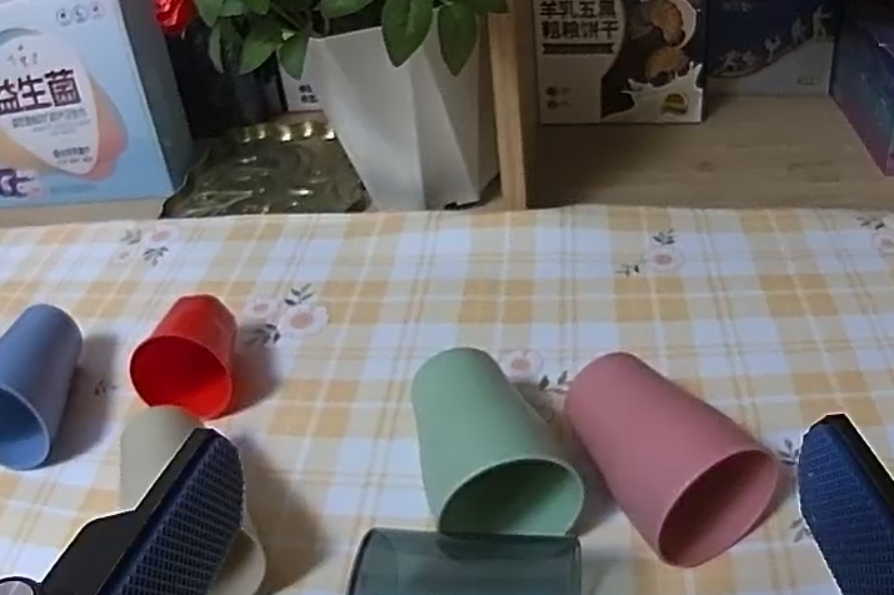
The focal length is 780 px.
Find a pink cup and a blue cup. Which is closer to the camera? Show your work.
Pink cup: at (675, 464), depth ~ 32.2 cm
Blue cup: at (1, 419), depth ~ 41.9 cm
Comparison: 32.2 < 41.9
Closer to the camera: pink cup
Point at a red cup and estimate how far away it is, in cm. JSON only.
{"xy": [183, 368], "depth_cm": 46.0}
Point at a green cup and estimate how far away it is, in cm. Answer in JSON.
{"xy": [495, 430], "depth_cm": 34.3}
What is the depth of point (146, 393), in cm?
43.4
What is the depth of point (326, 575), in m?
0.35
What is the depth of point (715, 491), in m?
0.37
